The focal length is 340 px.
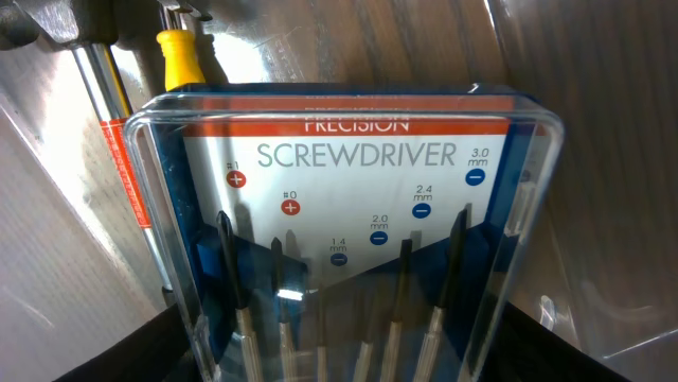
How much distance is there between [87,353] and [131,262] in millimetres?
56

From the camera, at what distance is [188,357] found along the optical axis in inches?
2.97

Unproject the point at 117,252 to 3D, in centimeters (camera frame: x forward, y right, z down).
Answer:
(13.7, -8.8, 2.5)

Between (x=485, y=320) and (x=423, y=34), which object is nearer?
(x=485, y=320)

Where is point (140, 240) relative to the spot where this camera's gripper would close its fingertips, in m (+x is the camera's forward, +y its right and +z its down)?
(0.040, -0.077, -0.015)

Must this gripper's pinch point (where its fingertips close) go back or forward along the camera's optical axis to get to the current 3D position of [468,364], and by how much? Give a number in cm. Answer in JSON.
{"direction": "back", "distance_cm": 2.4}

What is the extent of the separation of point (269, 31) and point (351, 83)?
1.21 inches

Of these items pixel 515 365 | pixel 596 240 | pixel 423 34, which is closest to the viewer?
pixel 515 365

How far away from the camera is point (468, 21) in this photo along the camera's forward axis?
107 mm

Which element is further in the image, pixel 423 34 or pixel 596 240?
pixel 596 240

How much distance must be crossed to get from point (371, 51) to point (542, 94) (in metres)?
0.059

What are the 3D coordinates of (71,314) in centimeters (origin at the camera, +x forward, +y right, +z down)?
(14.7, -11.5, 5.4)

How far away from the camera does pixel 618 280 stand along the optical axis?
0.439 feet

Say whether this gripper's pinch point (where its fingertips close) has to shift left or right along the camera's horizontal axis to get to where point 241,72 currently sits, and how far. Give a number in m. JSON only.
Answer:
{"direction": "left", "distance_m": 0.031}

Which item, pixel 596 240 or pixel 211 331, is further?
pixel 596 240

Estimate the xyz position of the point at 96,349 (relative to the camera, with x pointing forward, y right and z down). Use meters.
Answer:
(0.153, -0.107, 0.072)

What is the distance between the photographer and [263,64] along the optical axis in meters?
0.113

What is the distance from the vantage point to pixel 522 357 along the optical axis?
0.201 ft

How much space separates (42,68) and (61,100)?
0.037 feet

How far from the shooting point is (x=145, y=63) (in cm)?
11.3

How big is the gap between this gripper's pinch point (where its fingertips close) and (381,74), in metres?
0.076

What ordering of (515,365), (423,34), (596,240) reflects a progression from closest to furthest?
1. (515,365)
2. (423,34)
3. (596,240)

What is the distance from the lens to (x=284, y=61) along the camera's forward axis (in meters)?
0.112

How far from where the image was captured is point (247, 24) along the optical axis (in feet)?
0.358

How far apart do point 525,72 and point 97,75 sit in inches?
5.13

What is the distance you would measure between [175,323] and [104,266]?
0.299 feet

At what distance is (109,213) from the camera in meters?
0.132
